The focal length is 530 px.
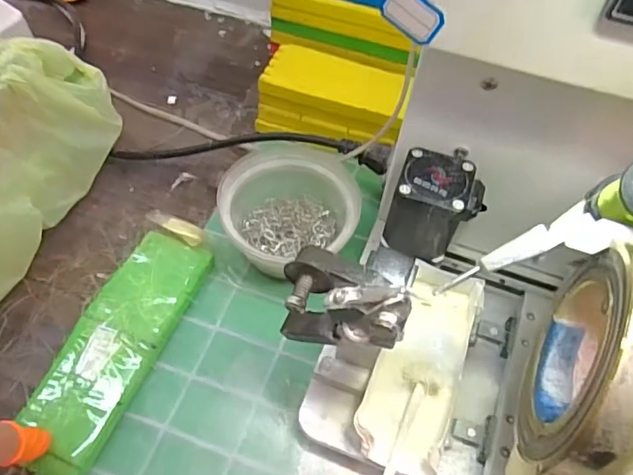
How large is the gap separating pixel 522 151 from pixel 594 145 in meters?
0.04

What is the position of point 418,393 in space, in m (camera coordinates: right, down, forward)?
(0.062, 0.095, 0.320)

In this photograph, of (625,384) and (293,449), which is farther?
(293,449)

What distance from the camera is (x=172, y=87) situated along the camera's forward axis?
513mm

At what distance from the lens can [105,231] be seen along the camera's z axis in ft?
1.34

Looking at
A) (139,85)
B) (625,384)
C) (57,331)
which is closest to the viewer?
(625,384)

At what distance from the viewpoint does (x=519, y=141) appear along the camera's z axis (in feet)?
1.06

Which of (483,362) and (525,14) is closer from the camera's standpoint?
(525,14)

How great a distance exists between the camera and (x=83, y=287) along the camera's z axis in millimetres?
380

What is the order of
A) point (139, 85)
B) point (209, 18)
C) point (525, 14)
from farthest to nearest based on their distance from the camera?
point (209, 18), point (139, 85), point (525, 14)

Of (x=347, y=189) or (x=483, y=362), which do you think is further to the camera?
(x=347, y=189)

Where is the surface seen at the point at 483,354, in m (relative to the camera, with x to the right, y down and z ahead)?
(0.109, 0.078, 0.351)

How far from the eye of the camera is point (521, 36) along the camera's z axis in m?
0.23

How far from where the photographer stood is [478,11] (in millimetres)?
233

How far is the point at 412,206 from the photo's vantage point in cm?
31.7

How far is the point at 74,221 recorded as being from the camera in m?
0.42

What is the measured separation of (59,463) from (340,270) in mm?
208

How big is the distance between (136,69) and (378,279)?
385 mm

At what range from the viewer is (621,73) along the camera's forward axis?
0.23 m

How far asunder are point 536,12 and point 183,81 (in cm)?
37.0

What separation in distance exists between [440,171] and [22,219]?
0.900 ft

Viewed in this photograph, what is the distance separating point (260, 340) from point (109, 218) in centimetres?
16.0

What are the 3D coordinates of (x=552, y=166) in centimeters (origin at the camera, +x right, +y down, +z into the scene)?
(13.7, -4.0, 32.3)
